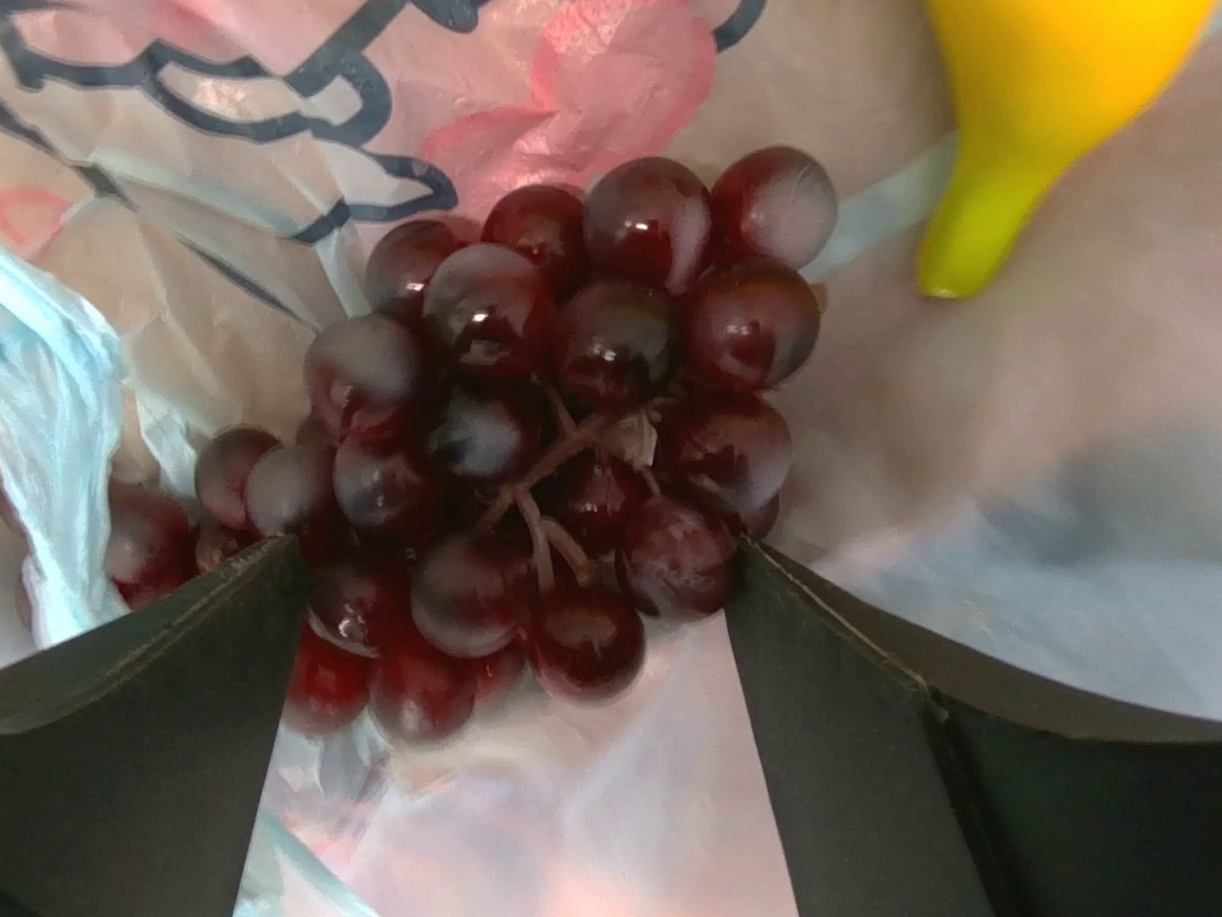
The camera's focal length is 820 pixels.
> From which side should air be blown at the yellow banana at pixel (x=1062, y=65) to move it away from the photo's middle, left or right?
left
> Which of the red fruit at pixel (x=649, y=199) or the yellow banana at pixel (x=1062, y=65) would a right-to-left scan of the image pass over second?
the red fruit
